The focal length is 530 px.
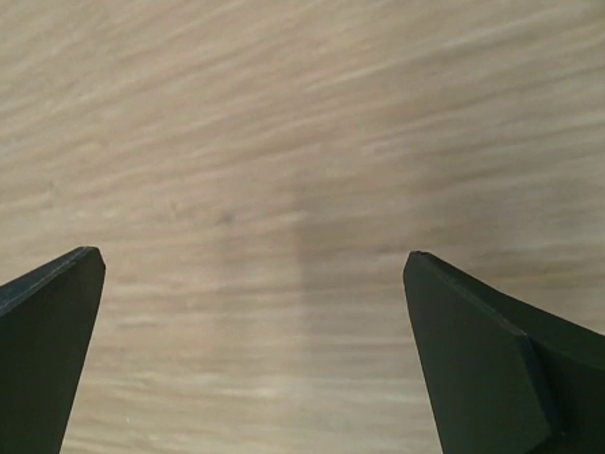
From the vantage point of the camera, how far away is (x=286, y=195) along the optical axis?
235mm

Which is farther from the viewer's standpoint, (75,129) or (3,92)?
(3,92)

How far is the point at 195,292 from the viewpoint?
0.26 metres

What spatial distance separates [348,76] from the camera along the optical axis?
223 mm

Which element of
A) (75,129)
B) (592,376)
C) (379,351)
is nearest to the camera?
(592,376)

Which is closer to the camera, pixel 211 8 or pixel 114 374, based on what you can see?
pixel 211 8

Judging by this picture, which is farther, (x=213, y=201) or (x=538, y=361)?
(x=213, y=201)

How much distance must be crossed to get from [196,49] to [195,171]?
6.4 centimetres

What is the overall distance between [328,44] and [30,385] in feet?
0.59

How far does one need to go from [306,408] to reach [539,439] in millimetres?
154

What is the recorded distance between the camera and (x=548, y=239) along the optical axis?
18.4 centimetres

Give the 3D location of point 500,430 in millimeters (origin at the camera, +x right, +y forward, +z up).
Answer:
(34, 97, -35)

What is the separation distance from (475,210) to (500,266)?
2.1 cm

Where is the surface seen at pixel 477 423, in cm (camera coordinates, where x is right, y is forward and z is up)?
(3.3, 10.7, -3.8)

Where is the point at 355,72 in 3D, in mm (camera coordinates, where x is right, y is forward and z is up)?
(22, 221, 65)

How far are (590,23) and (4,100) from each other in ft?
1.16

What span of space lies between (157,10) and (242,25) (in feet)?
0.21

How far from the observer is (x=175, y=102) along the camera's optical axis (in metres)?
0.27

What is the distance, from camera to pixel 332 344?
222mm

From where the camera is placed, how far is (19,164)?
0.34 metres

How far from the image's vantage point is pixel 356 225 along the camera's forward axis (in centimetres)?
21.9

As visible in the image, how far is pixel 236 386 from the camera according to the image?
0.804 feet

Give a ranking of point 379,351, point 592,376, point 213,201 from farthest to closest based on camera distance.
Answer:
point 213,201
point 379,351
point 592,376
